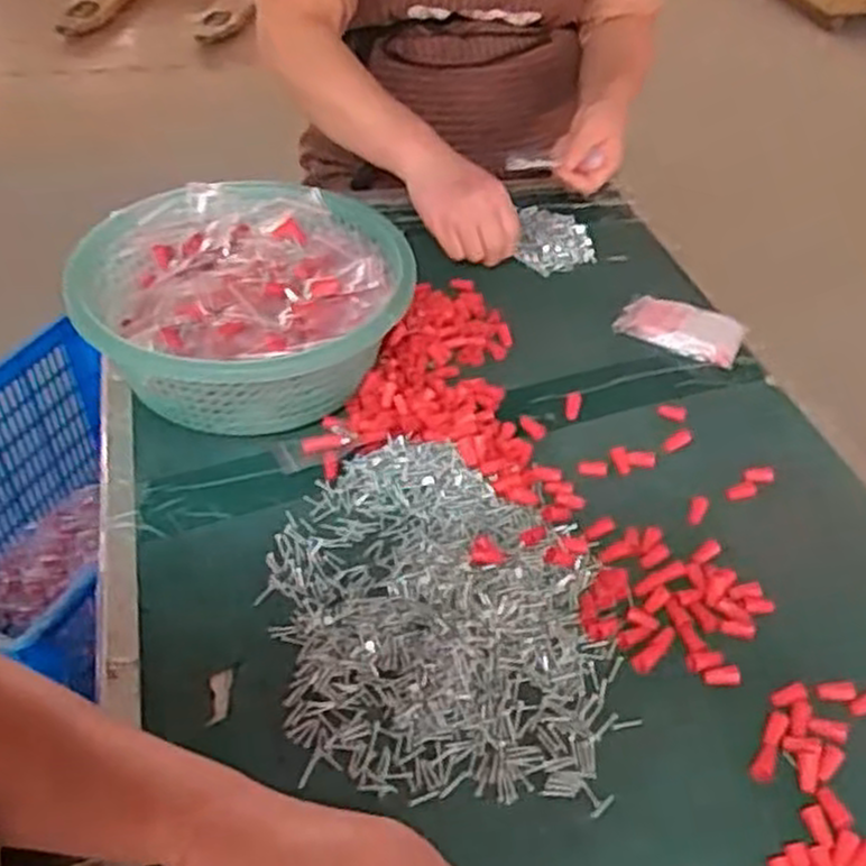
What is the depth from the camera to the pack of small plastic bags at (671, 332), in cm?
86.2
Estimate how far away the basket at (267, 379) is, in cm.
76.3
